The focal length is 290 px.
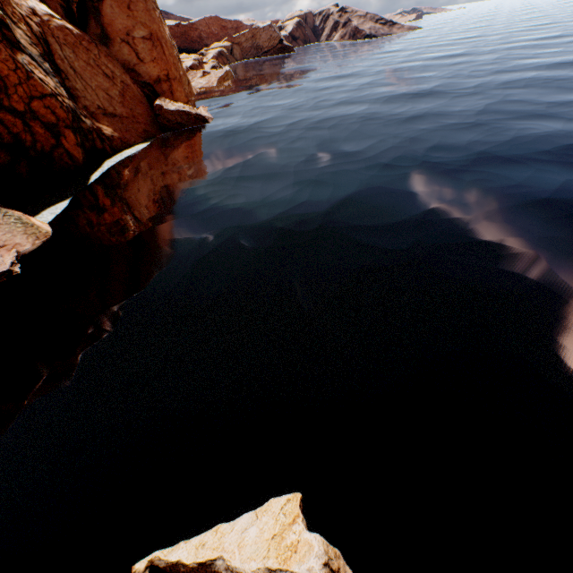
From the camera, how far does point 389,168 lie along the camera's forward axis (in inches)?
675

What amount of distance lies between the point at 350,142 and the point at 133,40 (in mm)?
29917

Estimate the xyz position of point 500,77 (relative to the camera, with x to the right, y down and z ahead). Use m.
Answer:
(23.74, -23.14, 31.72)

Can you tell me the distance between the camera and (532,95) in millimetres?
25156

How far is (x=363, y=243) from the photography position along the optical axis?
39.0ft

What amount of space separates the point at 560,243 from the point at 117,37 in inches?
1718

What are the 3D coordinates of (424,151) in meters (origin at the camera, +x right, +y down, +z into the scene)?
(8.91, -8.68, 18.45)

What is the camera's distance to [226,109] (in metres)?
36.0

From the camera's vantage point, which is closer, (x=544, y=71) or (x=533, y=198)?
(x=533, y=198)

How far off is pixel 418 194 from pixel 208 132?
22902 millimetres

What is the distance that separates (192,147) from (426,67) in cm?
3872

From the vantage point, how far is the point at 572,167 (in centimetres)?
1466

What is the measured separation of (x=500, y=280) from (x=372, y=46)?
9463 cm

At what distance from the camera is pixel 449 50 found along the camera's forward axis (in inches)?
2077

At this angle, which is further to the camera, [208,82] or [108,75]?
[208,82]

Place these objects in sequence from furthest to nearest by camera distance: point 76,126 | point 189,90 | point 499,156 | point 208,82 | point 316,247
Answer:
point 208,82, point 189,90, point 76,126, point 499,156, point 316,247

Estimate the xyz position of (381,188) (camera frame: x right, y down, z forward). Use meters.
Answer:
(5.10, -5.25, 15.34)

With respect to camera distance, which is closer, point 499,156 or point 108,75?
point 499,156

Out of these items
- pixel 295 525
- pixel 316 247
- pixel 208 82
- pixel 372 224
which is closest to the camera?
pixel 295 525

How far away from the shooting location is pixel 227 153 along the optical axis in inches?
900

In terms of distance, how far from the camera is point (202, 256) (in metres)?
12.6

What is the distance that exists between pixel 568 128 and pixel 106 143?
34.5m

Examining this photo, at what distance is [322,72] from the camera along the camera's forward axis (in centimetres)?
5109
